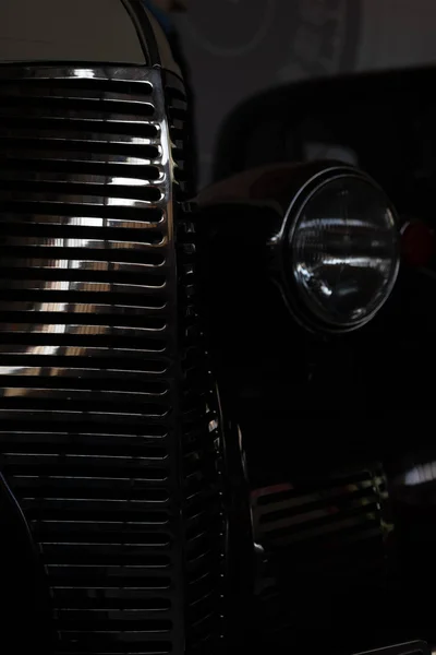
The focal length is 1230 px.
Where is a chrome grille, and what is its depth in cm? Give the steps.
Pixel: (195, 424)
Opposite edges: (169, 74), (208, 651)
Size in pixels = sqrt((208 - 169)**2 + (651 - 74)**2) = 578 px
Actual size ~ 67.2 cm
Depth = focal length * actual size / size in pixels = 1230 * 67.2 / 578 = 143.0 cm
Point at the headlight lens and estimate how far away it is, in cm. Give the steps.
Pixel: (344, 251)
Opposite edges: (339, 329), (348, 174)
Size in pixels = sqrt((348 - 339)**2 + (329 - 174)**2) = 155 px
Actual size ~ 19.4 cm
Depth = focal length * actual size / size in pixels = 1230 * 19.4 / 155 = 153.9 cm
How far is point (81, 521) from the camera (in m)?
1.348
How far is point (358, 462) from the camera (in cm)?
156.4
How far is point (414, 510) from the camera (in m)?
1.572
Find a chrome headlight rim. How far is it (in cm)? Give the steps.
Pixel: (288, 234)
Opposite edges: (321, 332), (327, 162)
Size in pixels = sqrt((327 - 321)**2 + (332 - 162)**2) = 170 px
Actual size ~ 21.5 cm
Depth = focal length * actual size / size in pixels = 1230 * 21.5 / 170 = 155.6 cm
